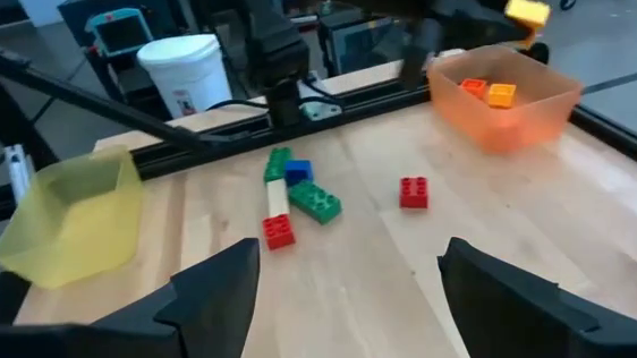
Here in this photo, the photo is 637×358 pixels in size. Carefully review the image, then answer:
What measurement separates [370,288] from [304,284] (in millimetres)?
66

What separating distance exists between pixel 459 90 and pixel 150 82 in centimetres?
238.7

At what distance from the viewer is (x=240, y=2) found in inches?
19.30

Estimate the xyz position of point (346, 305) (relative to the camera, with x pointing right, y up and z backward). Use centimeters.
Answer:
(2.6, -11.8, -34.0)

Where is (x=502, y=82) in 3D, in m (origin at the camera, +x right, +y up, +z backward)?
(0.294, 0.154, -0.586)

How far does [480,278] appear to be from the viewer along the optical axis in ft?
0.274

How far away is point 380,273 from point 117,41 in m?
2.457

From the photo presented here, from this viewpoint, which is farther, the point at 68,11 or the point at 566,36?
the point at 566,36

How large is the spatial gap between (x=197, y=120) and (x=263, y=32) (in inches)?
10.30

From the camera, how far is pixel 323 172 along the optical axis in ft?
1.655

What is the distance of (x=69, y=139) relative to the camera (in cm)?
261.5

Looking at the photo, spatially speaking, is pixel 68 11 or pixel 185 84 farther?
pixel 68 11

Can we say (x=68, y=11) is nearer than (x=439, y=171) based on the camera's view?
No

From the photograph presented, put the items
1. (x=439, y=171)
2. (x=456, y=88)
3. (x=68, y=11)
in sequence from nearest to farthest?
(x=439, y=171), (x=456, y=88), (x=68, y=11)

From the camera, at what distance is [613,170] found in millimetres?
416

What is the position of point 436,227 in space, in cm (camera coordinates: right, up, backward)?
(12.8, -5.2, -39.5)

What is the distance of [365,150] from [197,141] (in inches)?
9.88

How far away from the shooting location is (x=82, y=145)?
2.499m

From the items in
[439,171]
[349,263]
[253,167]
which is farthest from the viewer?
[253,167]

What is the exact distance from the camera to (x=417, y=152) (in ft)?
1.659

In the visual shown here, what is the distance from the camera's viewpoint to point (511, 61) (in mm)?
552

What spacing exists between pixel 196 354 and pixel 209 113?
684mm

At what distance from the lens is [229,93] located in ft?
7.121
